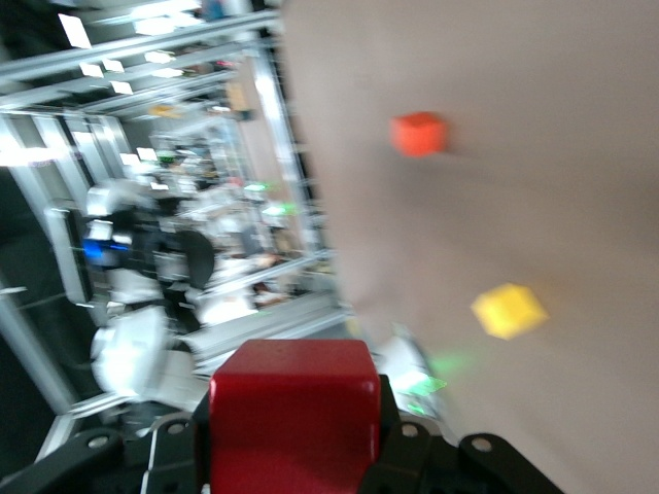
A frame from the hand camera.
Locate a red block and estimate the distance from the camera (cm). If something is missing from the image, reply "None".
<296, 412>, 12 centimetres
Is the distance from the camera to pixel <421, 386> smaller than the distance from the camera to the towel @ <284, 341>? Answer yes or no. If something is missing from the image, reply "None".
None
